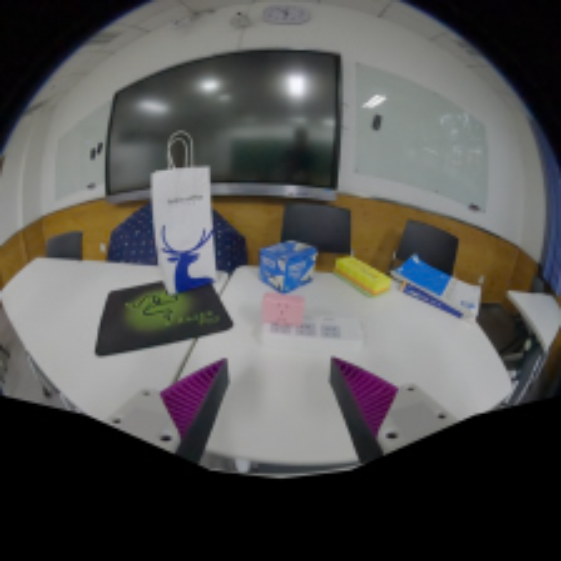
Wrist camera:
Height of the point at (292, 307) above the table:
7.6 centimeters
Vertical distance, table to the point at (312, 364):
0.0 centimeters
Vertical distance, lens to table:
27.9 centimeters
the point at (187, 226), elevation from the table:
15.7 centimeters
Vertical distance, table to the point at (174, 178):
26.6 centimeters
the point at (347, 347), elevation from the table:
1.6 centimeters
